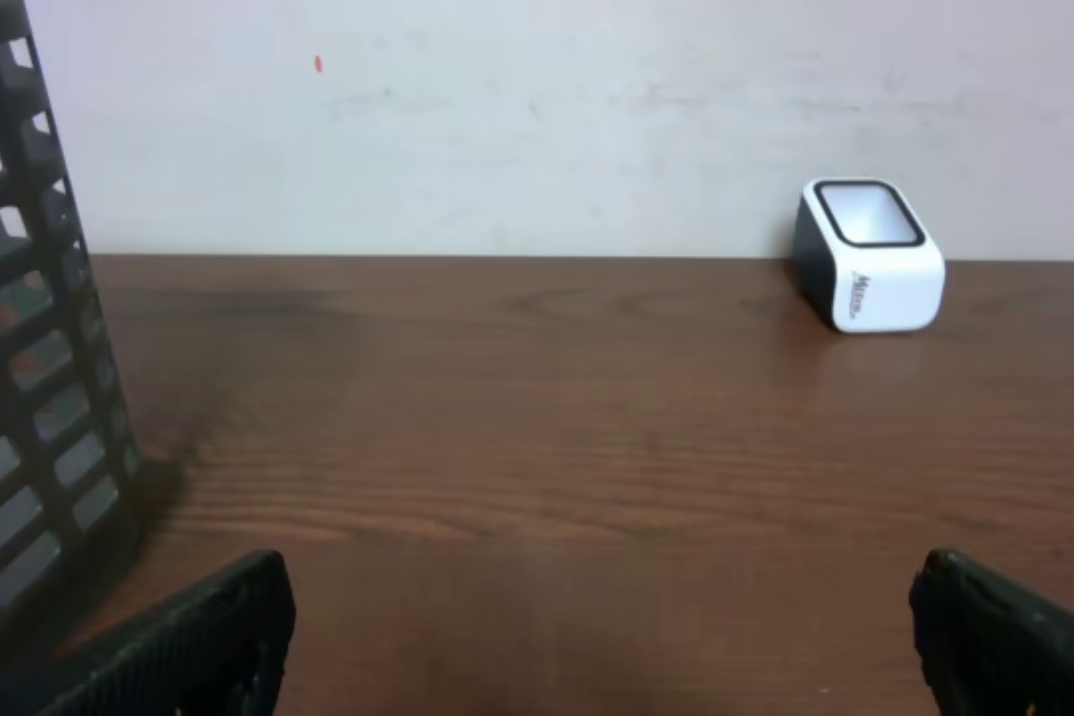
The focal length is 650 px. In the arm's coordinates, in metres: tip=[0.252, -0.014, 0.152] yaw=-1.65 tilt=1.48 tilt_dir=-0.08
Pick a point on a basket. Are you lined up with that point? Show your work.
Basket: at (28, 341)
Going straight down, the gripper lands: below the image
Offset right in the image ≈ -0.209 m
Offset up in the image ≈ 0.139 m
Image right, in the arm's axes = (cos(yaw), sin(yaw)) = (cos(-1.65), sin(-1.65)) = (-0.079, -0.997)
Image up, in the arm's axes = (-sin(yaw), cos(yaw)) = (0.997, -0.079)
Move = offset right × image right + offset up × image up = -0.209 × (-0.079, -0.997) + 0.139 × (0.997, -0.079) = (0.155, 0.197) m
New position = tip + move = (0.252, -0.014) + (0.155, 0.197) = (0.407, 0.183) m
Length of the move = √(0.155² + 0.197²) = 0.251 m
Lined up (within 0.02 m)? 0.251 ≥ 0.02, so no
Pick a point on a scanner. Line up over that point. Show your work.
Scanner: at (872, 253)
Going straight down, the gripper lands: below the image
Offset right in the image ≈ 0.206 m
Offset up in the image ≈ 0.389 m
Image right, in the arm's axes = (cos(yaw), sin(yaw)) = (cos(-1.65), sin(-1.65)) = (-0.079, -0.997)
Image up, in the arm's axes = (-sin(yaw), cos(yaw)) = (0.997, -0.079)
Move = offset right × image right + offset up × image up = 0.206 × (-0.079, -0.997) + 0.389 × (0.997, -0.079) = (0.372, -0.236) m
New position = tip + move = (0.252, -0.014) + (0.372, -0.236) = (0.624, -0.250) m
Length of the move = √(0.372² + (-0.236)²) = 0.441 m
Already lined up (within 0.02 m)? 0.441 ≥ 0.02, so no
